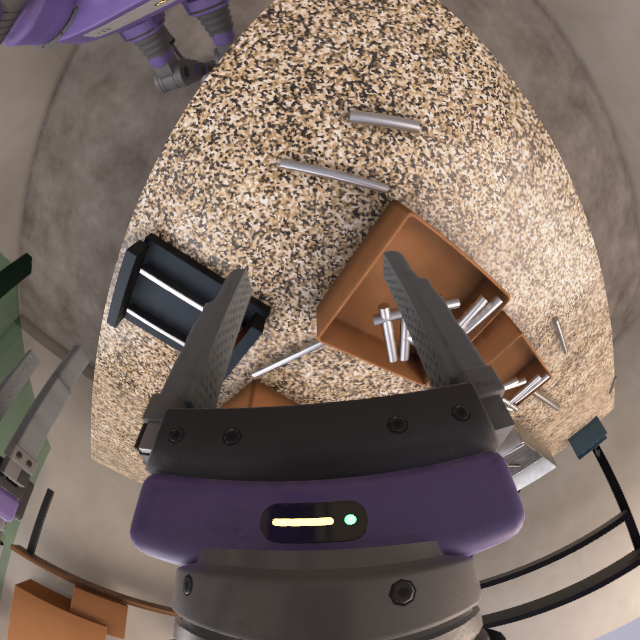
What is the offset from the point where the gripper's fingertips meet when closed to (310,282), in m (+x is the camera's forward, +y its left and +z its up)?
(0.316, 0.014, 0.035)

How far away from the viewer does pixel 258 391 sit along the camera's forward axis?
1.948ft

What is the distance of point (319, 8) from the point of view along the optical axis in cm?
21.8

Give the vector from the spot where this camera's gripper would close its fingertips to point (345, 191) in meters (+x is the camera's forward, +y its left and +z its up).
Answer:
(0.226, -0.041, 0.164)

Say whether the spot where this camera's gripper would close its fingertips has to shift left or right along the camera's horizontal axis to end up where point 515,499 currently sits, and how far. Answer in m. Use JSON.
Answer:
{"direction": "right", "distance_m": 0.039}

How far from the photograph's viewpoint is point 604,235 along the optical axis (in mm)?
1207

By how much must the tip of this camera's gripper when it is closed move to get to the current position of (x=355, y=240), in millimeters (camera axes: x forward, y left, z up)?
(273, -60, 99)

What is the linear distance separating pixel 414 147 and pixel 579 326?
698 millimetres

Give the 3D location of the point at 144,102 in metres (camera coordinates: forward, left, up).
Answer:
(0.836, 0.805, 0.998)

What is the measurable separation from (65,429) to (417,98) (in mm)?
2462

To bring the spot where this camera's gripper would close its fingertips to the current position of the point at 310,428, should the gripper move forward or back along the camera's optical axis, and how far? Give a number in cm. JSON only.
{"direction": "back", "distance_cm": 10.7}

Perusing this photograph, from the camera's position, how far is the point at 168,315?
1.588 ft

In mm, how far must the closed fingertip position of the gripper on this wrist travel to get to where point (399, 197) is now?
308

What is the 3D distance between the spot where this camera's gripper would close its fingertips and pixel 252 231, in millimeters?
301

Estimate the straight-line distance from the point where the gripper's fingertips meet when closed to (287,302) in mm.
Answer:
342

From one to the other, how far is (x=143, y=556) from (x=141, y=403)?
1.51 m

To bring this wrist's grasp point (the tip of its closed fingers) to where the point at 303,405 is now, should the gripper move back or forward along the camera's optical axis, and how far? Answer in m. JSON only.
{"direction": "back", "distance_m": 0.102}

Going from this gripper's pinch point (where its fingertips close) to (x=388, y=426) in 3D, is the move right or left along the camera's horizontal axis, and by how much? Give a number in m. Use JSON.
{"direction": "right", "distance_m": 0.017}

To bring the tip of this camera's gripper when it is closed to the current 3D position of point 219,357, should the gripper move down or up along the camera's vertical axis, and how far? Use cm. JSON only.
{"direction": "down", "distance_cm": 4.4}

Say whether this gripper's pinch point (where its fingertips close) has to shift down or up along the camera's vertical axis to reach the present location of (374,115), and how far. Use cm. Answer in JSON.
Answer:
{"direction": "up", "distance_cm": 25.0}
